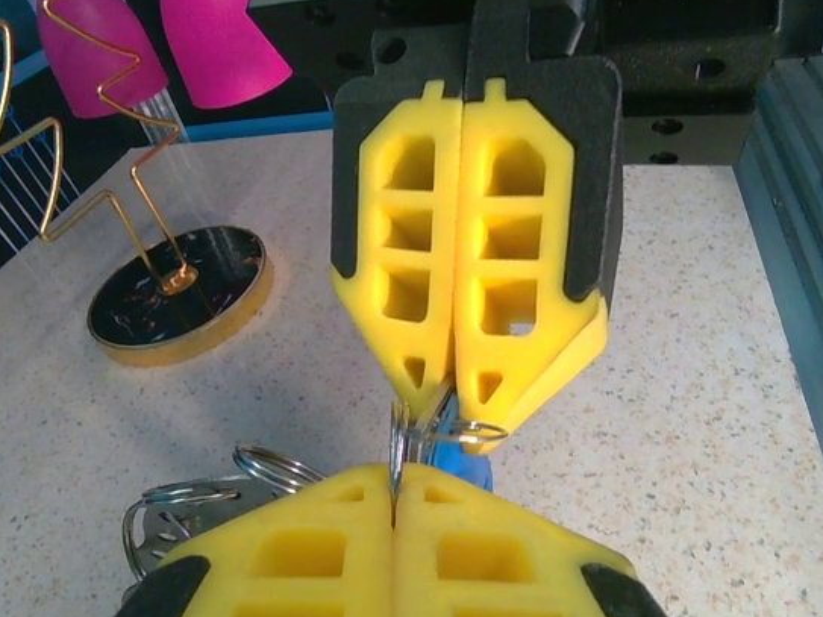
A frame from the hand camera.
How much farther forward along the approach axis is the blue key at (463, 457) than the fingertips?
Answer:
1.8 cm
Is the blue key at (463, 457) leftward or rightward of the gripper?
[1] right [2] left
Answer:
1
